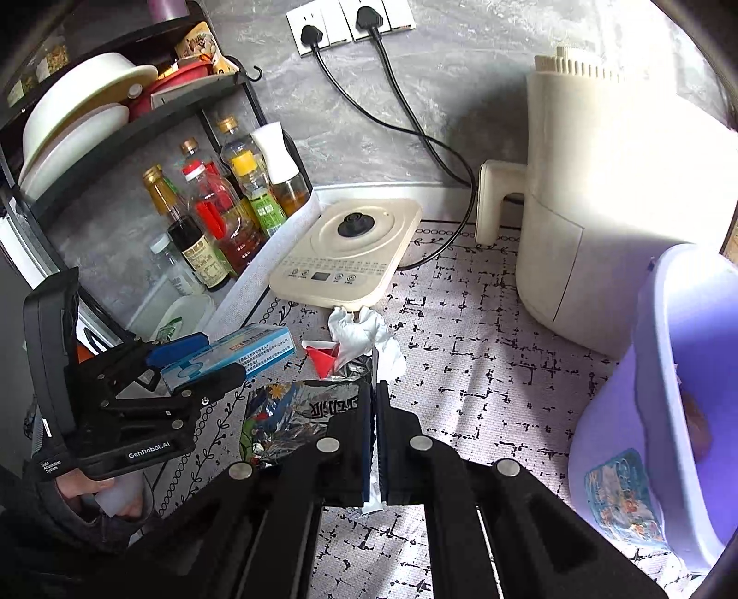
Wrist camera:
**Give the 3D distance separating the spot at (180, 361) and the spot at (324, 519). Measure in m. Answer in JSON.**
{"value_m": 0.180}

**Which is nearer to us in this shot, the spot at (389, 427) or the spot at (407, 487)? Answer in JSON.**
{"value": "spot at (407, 487)"}

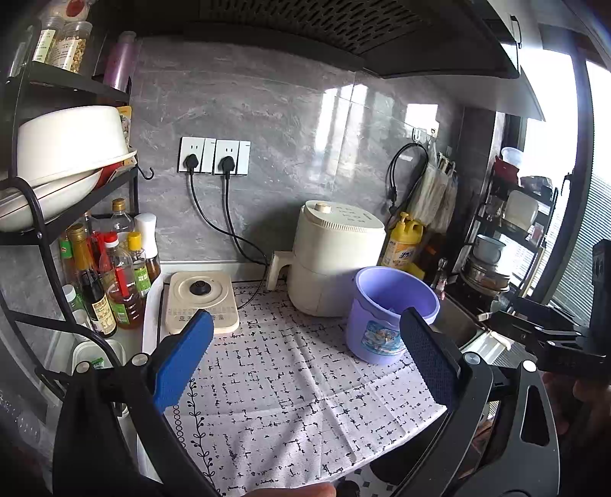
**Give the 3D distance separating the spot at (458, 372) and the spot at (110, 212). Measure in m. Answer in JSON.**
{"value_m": 0.684}

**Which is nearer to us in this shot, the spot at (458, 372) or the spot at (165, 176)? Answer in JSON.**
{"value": "spot at (458, 372)"}

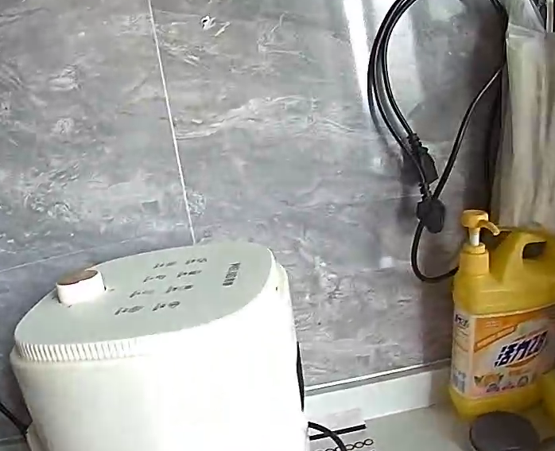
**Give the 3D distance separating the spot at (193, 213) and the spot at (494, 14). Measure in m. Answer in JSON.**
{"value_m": 0.407}

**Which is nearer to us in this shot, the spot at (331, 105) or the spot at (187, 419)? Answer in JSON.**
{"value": "spot at (187, 419)"}

